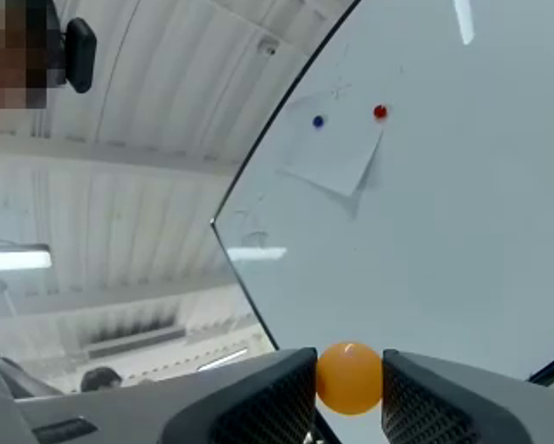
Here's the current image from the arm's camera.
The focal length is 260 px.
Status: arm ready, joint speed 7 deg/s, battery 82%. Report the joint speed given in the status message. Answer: The joint speed is 7 deg/s.
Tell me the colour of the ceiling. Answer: The ceiling is white.
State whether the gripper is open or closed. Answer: The gripper is closed around a round object.
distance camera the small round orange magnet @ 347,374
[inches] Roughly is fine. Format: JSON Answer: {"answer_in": 4}
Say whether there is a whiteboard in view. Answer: Yes, there is.
